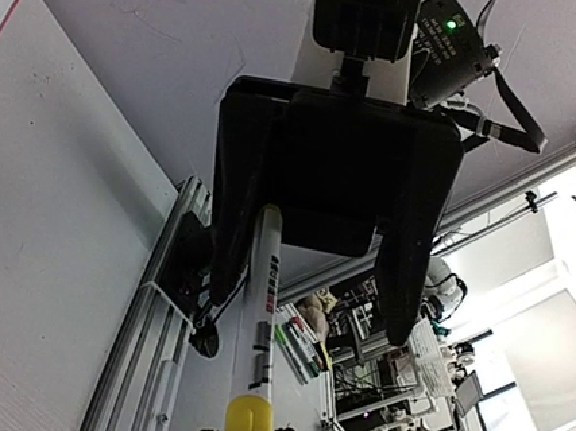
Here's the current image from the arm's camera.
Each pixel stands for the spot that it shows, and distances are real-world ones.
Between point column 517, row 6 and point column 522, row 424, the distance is 4955 mm.
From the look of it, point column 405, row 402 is 2297 mm from the camera.
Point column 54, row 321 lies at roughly 405 mm from the camera.
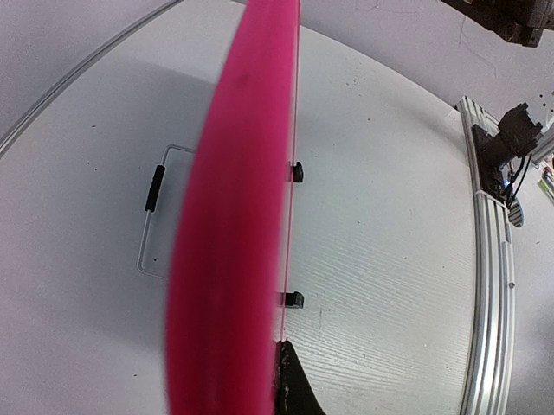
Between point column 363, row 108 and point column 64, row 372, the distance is 565 mm.
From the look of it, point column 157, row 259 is 287 mm from the camera.
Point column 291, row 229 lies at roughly 339 mm from the camera.
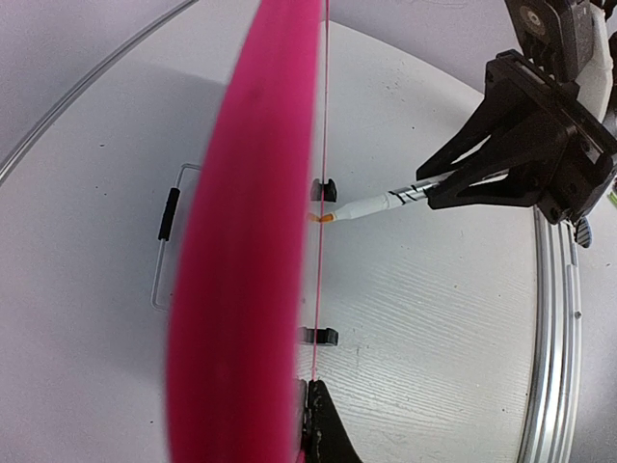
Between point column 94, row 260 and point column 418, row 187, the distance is 296 mm.
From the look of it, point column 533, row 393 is 301 mm from the camera.
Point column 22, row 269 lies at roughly 256 mm from the camera.
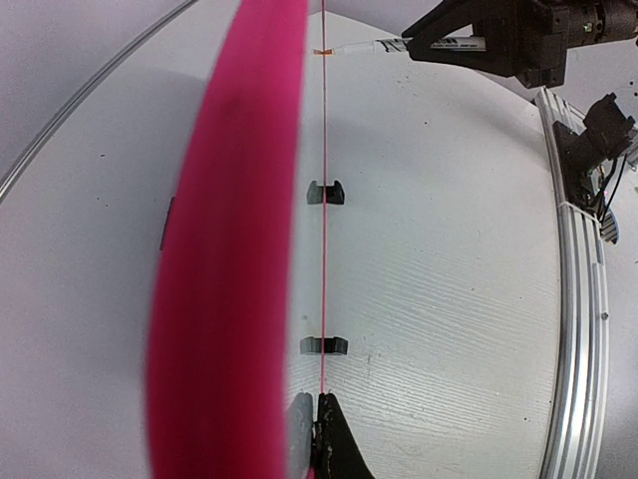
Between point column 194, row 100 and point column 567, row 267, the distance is 554 mm.
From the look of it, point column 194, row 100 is 401 mm from the camera.
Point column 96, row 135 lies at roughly 354 mm from the camera.
